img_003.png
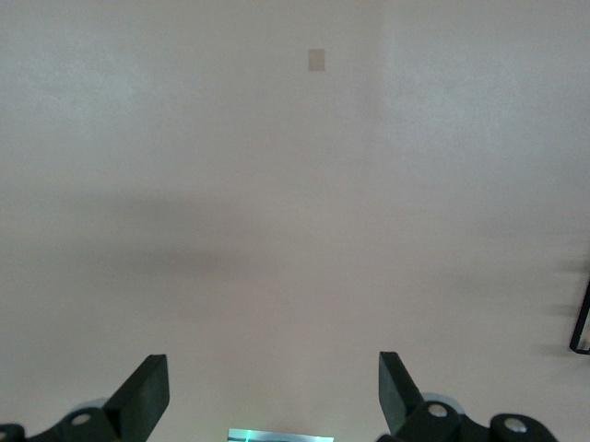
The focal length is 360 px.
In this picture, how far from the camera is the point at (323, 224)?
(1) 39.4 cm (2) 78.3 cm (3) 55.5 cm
3
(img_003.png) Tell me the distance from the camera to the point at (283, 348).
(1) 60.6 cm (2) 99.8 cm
1
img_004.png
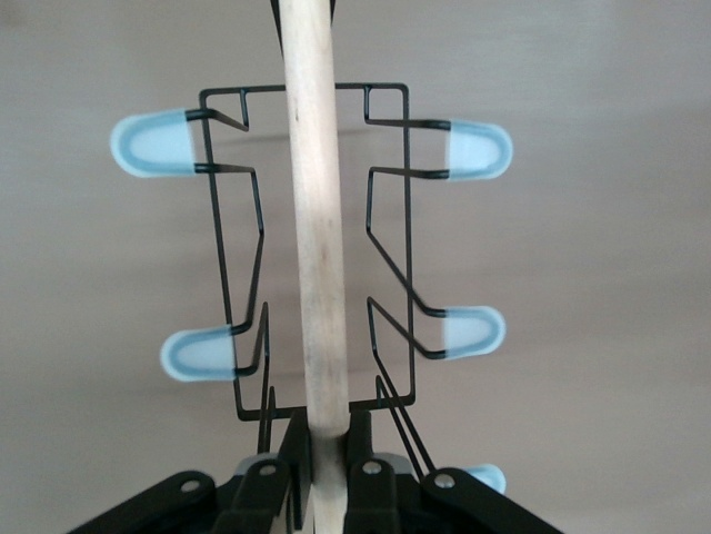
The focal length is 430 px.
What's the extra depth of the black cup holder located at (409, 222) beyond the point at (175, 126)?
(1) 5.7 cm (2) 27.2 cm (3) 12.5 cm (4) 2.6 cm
2
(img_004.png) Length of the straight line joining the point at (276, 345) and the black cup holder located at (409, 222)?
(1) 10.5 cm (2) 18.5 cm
2
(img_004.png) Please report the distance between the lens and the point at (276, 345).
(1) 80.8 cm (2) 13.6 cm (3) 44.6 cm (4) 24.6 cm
3
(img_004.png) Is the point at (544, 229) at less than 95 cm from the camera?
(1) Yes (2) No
1
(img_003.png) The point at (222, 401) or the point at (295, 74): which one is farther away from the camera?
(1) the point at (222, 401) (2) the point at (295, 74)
1
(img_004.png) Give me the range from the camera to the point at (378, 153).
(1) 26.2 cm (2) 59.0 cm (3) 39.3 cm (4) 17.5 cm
3
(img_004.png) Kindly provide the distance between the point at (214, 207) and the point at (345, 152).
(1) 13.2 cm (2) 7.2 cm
1
